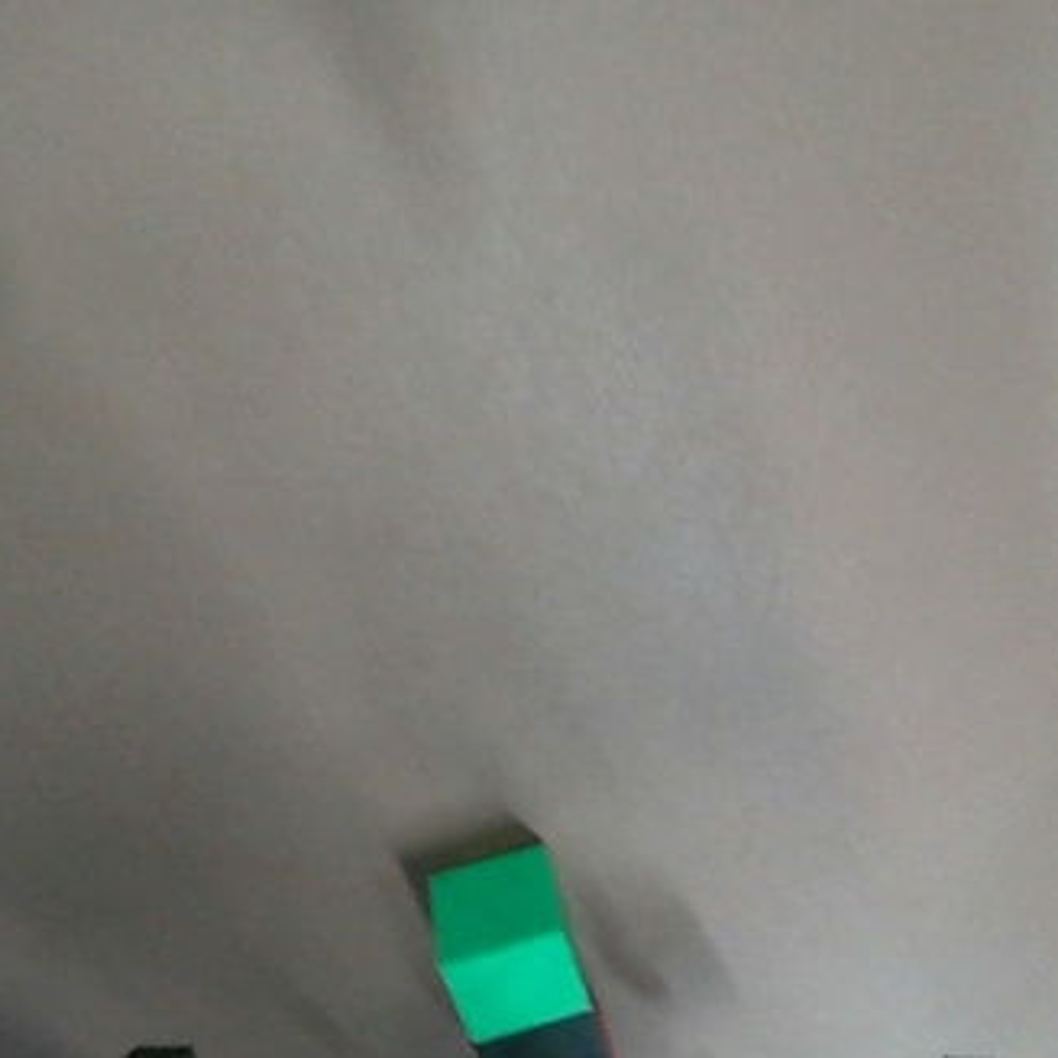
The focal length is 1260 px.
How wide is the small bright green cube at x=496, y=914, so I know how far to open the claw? 3.5 cm
